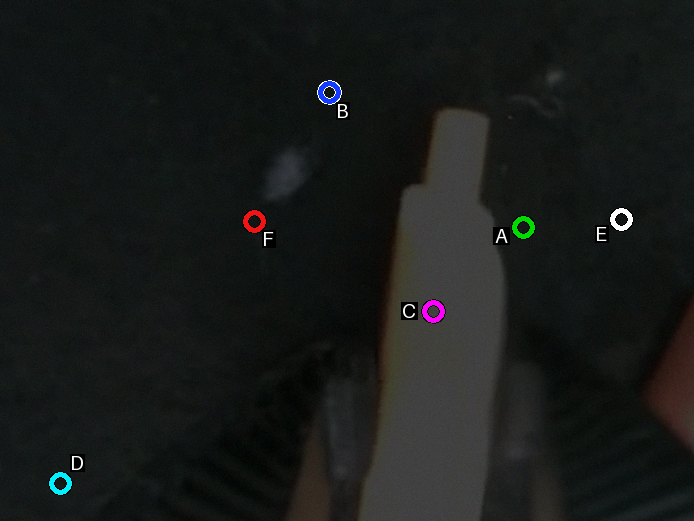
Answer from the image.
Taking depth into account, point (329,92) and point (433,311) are 3.0 cm apart.
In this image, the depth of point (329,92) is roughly 10.4 cm.
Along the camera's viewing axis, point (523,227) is 11.2 cm out.
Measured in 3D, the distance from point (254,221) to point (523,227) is 3.3 cm.
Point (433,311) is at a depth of 11.5 cm.
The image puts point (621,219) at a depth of 11.3 cm.
